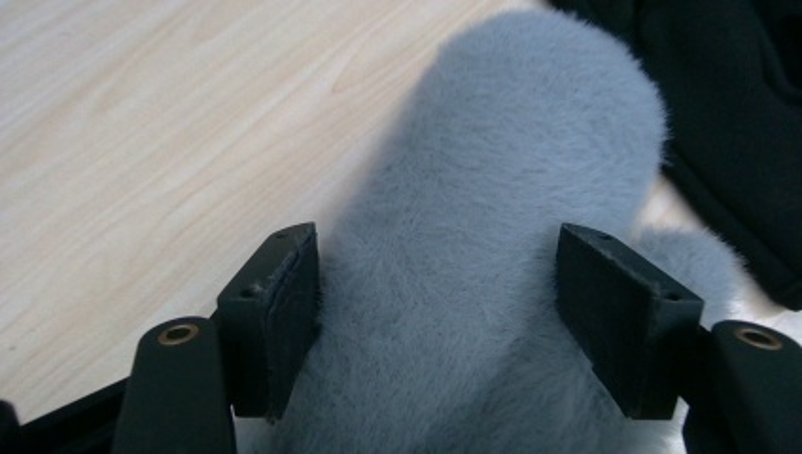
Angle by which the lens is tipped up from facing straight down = 22 deg
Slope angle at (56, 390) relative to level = 0 deg
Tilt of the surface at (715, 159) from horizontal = 13 deg
